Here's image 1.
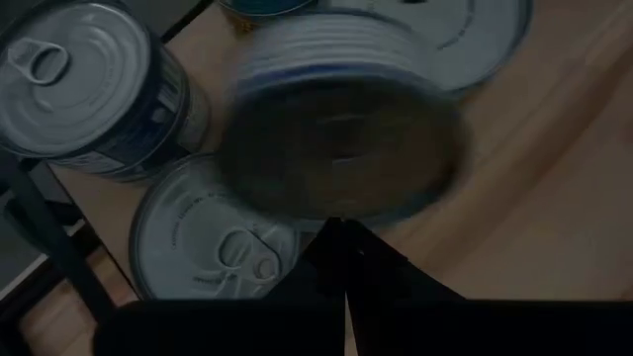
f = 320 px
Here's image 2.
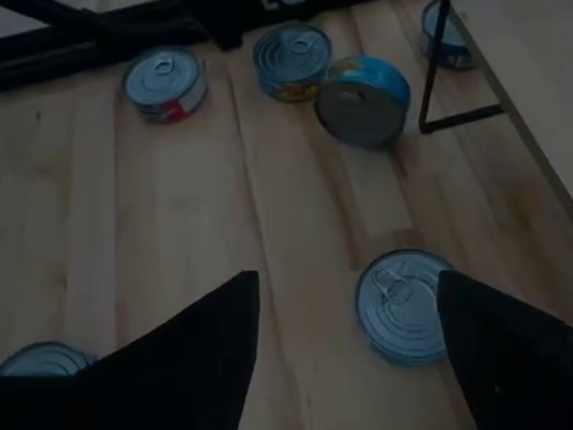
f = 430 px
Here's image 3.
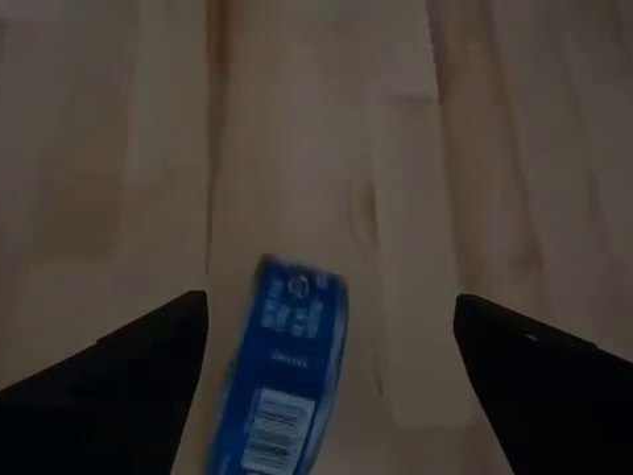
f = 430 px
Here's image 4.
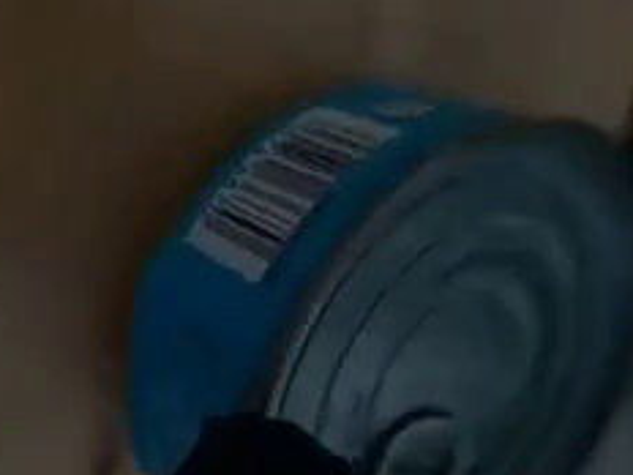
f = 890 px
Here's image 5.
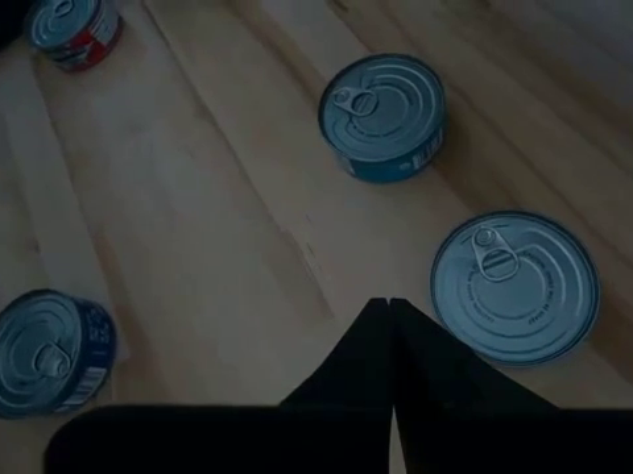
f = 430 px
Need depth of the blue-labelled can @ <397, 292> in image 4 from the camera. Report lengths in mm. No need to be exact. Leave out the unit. 129
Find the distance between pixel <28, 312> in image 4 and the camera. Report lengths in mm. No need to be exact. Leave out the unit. 133
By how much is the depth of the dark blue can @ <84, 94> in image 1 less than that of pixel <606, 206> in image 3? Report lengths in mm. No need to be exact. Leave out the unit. 116
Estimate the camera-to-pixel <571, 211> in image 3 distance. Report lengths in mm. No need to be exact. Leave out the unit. 249
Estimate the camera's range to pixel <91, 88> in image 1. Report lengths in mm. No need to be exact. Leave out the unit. 137
